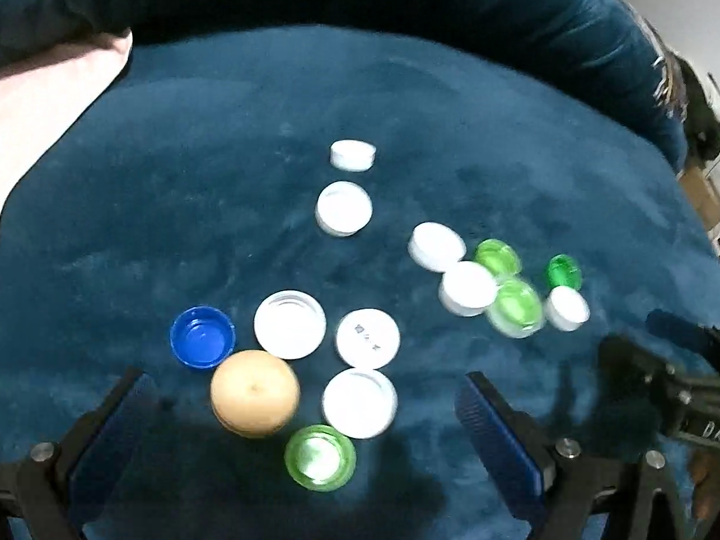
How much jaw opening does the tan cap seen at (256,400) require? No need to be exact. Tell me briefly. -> Somewhere near 0.04 m.
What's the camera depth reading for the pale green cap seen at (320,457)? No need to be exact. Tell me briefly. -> About 0.14 m.
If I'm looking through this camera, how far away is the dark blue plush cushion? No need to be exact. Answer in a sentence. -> I'd estimate 0.22 m.
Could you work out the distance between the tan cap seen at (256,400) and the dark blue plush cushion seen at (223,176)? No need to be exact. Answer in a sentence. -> They're about 0.15 m apart.
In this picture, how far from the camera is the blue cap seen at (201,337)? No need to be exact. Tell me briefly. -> Roughly 0.16 m from the viewpoint.
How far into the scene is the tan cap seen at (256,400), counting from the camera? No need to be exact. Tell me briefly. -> Somewhere near 0.14 m.
